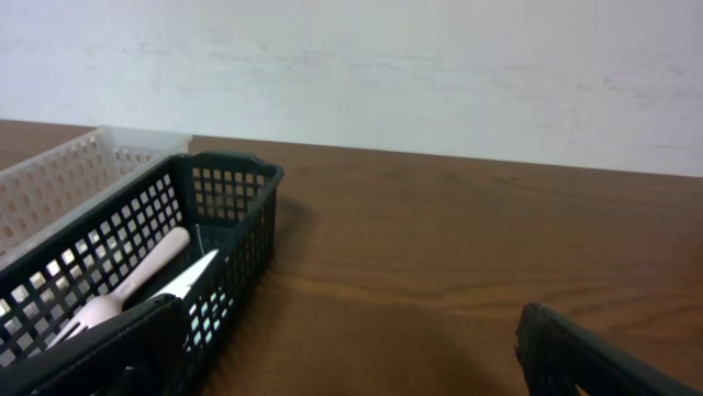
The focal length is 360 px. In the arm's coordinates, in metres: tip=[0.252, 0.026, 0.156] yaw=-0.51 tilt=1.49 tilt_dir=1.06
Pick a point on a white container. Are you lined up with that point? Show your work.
White container: at (59, 183)
Going straight down, the gripper lands: below the image
Gap right in the image ≈ -0.296 m
Gap up in the image ≈ 0.252 m
Image right, in the arm's axes = (cos(yaw), sin(yaw)) = (cos(-0.51), sin(-0.51)) = (0.873, -0.488)
Image up, in the arm's axes = (-sin(yaw), cos(yaw)) = (0.488, 0.873)
Move = gap right × image right + gap up × image up = -0.296 × (0.873, -0.488) + 0.252 × (0.488, 0.873) = (-0.135, 0.364) m
Target = tip + move = (0.252, 0.026) + (-0.135, 0.364) = (0.117, 0.390) m
Distance to move = √((-0.135)² + 0.364²) = 0.388 m
Lined up (within 0.02 m)? 0.388 ≥ 0.02, so no
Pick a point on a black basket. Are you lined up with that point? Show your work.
Black basket: at (205, 193)
Going straight down, the gripper lands: below the image
Gap right in the image ≈ -0.156 m
Gap up in the image ≈ 0.271 m
Image right, in the arm's axes = (cos(yaw), sin(yaw)) = (cos(-0.51), sin(-0.51)) = (0.873, -0.488)
Image up, in the arm's axes = (-sin(yaw), cos(yaw)) = (0.488, 0.873)
Move = gap right × image right + gap up × image up = -0.156 × (0.873, -0.488) + 0.271 × (0.488, 0.873) = (-0.004, 0.313) m
Target = tip + move = (0.252, 0.026) + (-0.004, 0.313) = (0.248, 0.339) m
Distance to move = √((-0.004)² + 0.313²) = 0.313 m
Lined up (within 0.02 m)? 0.313 ≥ 0.02, so no
